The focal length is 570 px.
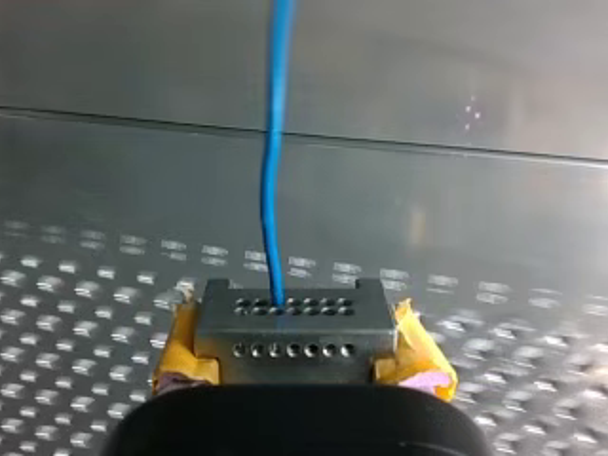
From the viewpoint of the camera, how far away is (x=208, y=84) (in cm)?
24.1

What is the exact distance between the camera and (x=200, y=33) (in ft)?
0.781

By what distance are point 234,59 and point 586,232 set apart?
155 mm

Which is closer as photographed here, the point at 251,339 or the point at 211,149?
the point at 251,339

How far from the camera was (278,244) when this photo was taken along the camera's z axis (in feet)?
0.815

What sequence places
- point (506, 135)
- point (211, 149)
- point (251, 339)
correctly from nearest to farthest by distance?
1. point (251, 339)
2. point (506, 135)
3. point (211, 149)

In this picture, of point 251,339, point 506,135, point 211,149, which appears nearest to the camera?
point 251,339

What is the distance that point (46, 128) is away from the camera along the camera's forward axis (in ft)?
0.845

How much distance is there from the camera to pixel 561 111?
0.220 metres

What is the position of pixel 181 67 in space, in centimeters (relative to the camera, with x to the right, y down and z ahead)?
(-5.2, -6.8, 24.2)

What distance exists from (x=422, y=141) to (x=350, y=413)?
0.167m

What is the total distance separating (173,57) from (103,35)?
0.033 m

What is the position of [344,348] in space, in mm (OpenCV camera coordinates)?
(8, 25, 117)

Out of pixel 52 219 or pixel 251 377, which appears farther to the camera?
pixel 52 219

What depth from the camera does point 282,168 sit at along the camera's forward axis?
0.242 metres

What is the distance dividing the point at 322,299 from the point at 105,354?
18.3 cm

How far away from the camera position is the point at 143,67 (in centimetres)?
24.5

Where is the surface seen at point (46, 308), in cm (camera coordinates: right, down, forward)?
(-12.5, 3.9, 27.4)

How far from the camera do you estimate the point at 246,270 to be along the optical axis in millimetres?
253

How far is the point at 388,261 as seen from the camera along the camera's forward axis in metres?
0.241

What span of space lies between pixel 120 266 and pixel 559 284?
0.622 ft

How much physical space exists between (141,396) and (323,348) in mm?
186

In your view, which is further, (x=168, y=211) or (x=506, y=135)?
(x=168, y=211)
